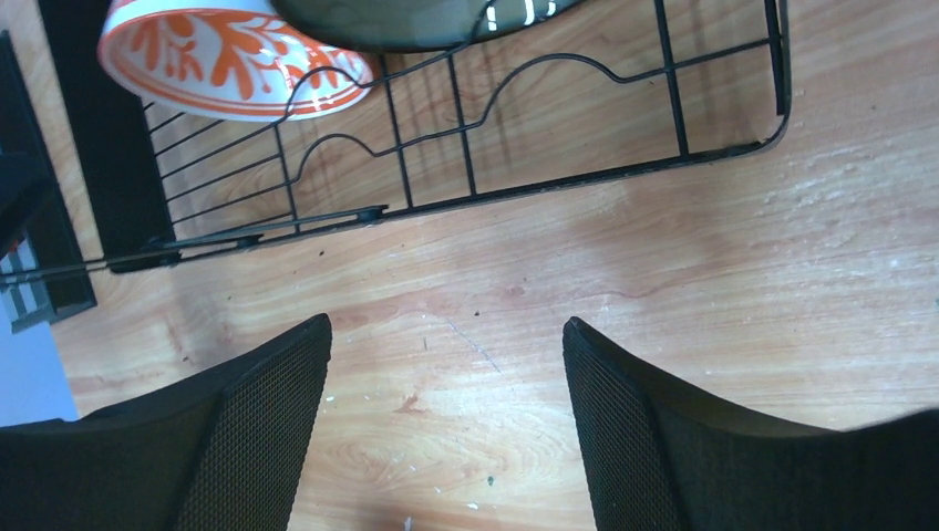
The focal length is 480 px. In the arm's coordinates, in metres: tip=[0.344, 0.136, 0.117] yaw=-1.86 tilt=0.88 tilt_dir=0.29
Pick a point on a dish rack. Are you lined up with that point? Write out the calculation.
Dish rack: at (135, 220)
Going straight down, the gripper lands at: (565, 275)
Offset right in the image: about -0.302 m
Offset up in the image: about 0.018 m
Image right, in the arm's axes = (cos(yaw), sin(yaw)) = (cos(-1.86), sin(-1.86)) = (-0.285, -0.958)
Image up, in the arm's axes = (-sin(yaw), cos(yaw)) = (0.958, -0.285)
Move = offset right * image right + offset up * image up = -0.302 * (-0.285, -0.958) + 0.018 * (0.958, -0.285) = (0.103, 0.284) m
Target = tip + move = (0.344, 0.136) + (0.103, 0.284) = (0.447, 0.420) m
Length of the move = sqrt(0.103^2 + 0.284^2) = 0.302 m
Lined up (within 0.02 m)? 0.302 >= 0.02, so no
